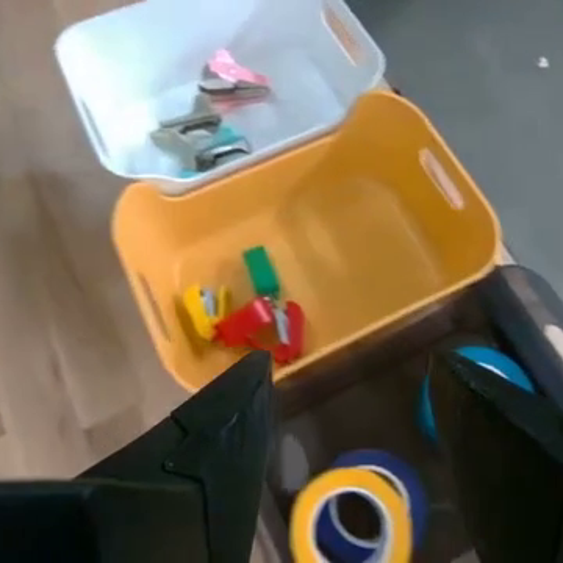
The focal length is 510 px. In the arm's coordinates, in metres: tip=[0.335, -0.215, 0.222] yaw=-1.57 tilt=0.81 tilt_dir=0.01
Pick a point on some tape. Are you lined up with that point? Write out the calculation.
Tape: at (347, 479)
Spot straight below the gripper: (333, 463)
Gap right in the picture ≈ 0.007 m
Gap up in the picture ≈ -0.010 m
Picture right, in the arm's axes = (cos(yaw), sin(yaw)) = (cos(-1.57), sin(-1.57)) = (0.001, -1.000)
Picture up, in the arm's axes = (-sin(yaw), cos(yaw)) = (1.000, 0.001)
Move = gap right × picture right + gap up × picture up = 0.007 × (0.001, -1.000) + (-0.010) × (1.000, 0.001) = (-0.010, -0.007) m
Target = tip + move = (0.335, -0.215) + (-0.010, -0.007) = (0.325, -0.222) m
Length of the move = √((-0.010)² + (-0.007)²) = 0.012 m
Lined up (within 0.02 m)? 0.012 < 0.02, so yes
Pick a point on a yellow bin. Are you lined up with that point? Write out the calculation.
Yellow bin: at (365, 210)
Spot straight below the gripper: (333, 463)
Gap right in the picture ≈ 0.028 m
Gap up in the picture ≈ 0.181 m
Picture right, in the arm's axes = (cos(yaw), sin(yaw)) = (cos(-1.57), sin(-1.57)) = (0.001, -1.000)
Picture up, in the arm's axes = (-sin(yaw), cos(yaw)) = (1.000, 0.001)
Move = gap right × picture right + gap up × picture up = 0.028 × (0.001, -1.000) + 0.181 × (1.000, 0.001) = (0.181, -0.028) m
Target = tip + move = (0.335, -0.215) + (0.181, -0.028) = (0.516, -0.243) m
Length of the move = √(0.181² + (-0.028)²) = 0.183 m
Lined up (within 0.02 m)? 0.183 ≥ 0.02, so no
